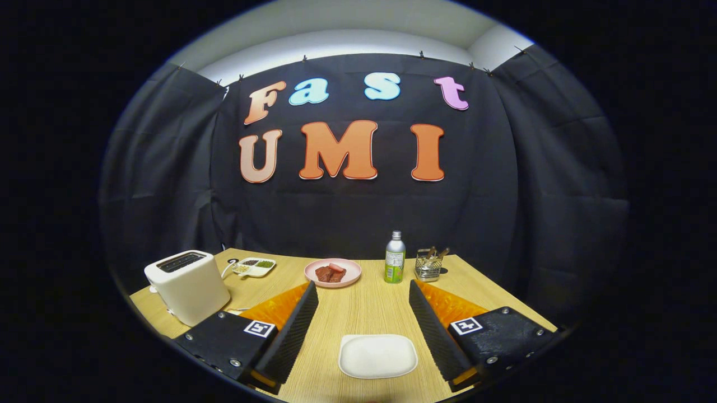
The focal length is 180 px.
distance the point at (x=333, y=135) and the point at (x=360, y=73)
(Unit: centimetres) A rough figure will do. Say it as you would aloud. Forty-eight centimetres.
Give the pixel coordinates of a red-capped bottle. Red-capped bottle not visible.
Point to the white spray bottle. No white spray bottle visible.
Distance from the pink plate near (x=332, y=273) to the point at (x=308, y=101), in centimetres? A rough figure will do. Say it as you would aloud. Ninety-four centimetres.
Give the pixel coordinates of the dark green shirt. Not in view.
Where in the image can you see a desk? (x=369, y=308)
For this image, determine the depth of the divided tray near (x=255, y=267). (Unit: centimetres) A rough figure will do. Say it as you would aloud. Fifty-seven centimetres.
distance from the point at (x=333, y=109) to the point at (x=373, y=295), in centimetres? A rough figure will do. Say it as you would aloud. Ninety-one centimetres.
How far off is the bottle near (x=395, y=257) from whoever took this picture, in centimetres? A rough figure will do. Say it as you would aloud. Fifty-one centimetres.
